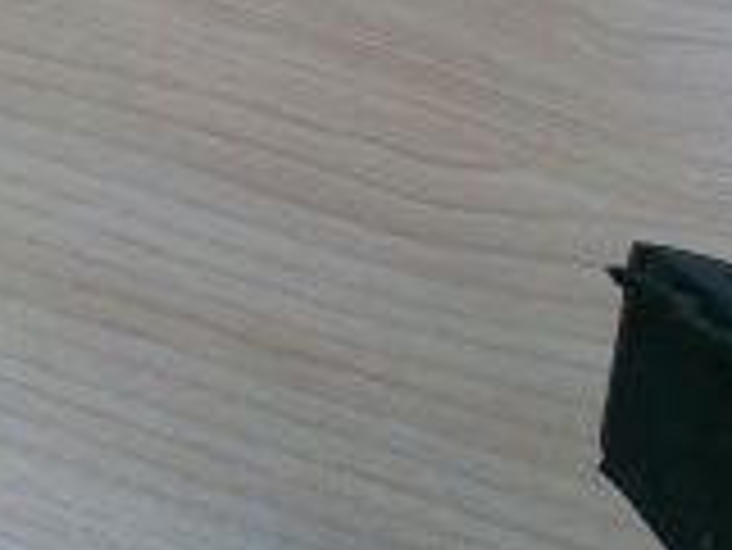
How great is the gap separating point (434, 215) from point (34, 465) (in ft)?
0.264

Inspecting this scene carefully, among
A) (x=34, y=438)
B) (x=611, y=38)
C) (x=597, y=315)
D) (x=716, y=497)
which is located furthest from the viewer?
(x=611, y=38)

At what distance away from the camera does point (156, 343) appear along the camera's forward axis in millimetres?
153

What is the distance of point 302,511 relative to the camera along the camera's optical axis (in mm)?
141

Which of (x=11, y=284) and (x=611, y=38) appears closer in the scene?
(x=11, y=284)

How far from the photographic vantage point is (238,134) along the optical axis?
182 mm

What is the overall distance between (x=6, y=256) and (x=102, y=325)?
21mm

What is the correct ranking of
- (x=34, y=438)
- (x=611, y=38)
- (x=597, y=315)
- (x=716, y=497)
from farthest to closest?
(x=611, y=38)
(x=597, y=315)
(x=34, y=438)
(x=716, y=497)

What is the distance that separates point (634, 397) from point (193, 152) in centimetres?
10.2

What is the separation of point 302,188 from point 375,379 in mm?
40

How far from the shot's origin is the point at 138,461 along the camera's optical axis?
140 mm

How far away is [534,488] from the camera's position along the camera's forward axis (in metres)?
0.149

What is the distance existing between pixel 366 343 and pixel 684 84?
9.3 centimetres

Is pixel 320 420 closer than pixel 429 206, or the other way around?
pixel 320 420

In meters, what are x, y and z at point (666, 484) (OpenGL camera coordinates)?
(0.026, -0.019, -0.096)

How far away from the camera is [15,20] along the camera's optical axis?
191 millimetres

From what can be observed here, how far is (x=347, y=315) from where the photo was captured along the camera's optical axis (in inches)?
6.37

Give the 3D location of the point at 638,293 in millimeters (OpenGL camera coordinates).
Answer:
(24, -2, -97)

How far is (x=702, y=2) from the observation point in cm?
22.6

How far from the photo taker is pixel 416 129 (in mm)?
189

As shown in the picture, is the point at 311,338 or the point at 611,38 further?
the point at 611,38

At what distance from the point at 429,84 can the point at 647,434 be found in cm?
11.4

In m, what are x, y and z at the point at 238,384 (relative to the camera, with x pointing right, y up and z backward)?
(-0.020, -0.017, -0.151)
